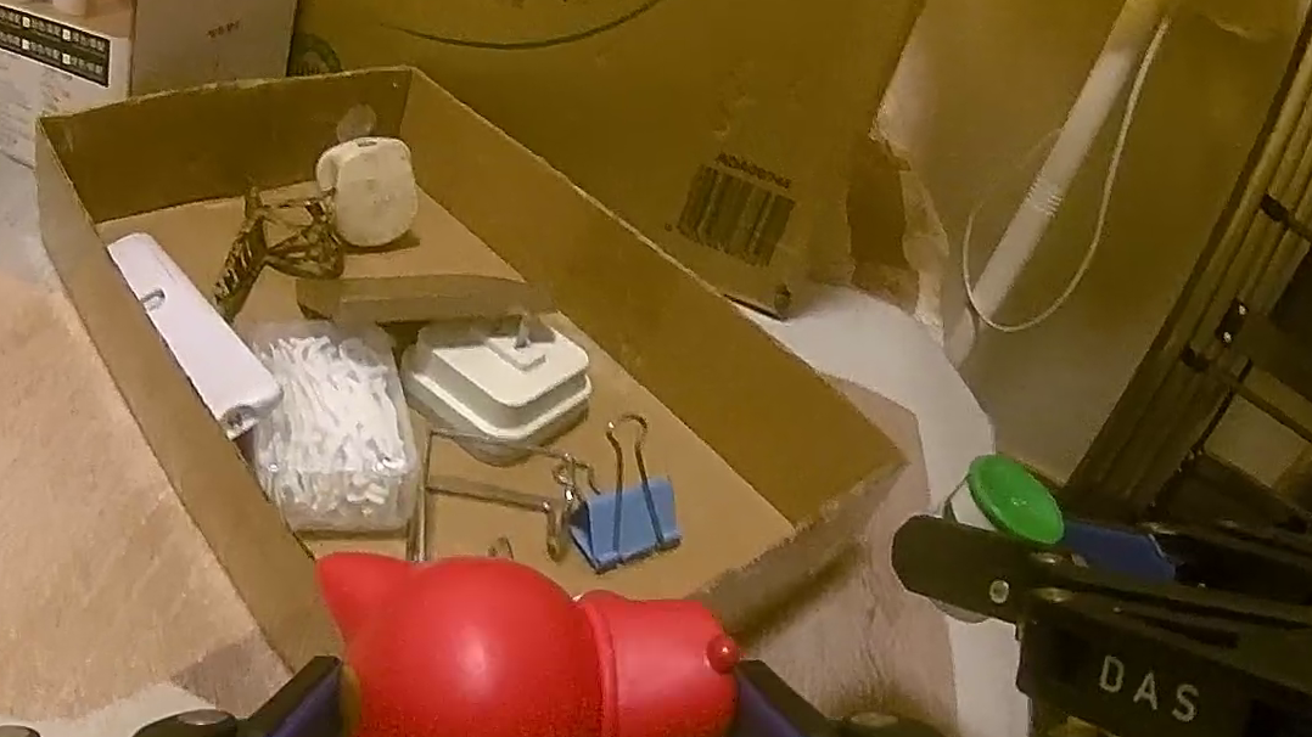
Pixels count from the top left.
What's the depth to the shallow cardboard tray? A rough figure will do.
18 inches.
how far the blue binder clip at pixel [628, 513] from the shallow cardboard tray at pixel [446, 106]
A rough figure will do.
10 inches.
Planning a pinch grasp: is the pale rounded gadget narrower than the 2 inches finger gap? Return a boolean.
True
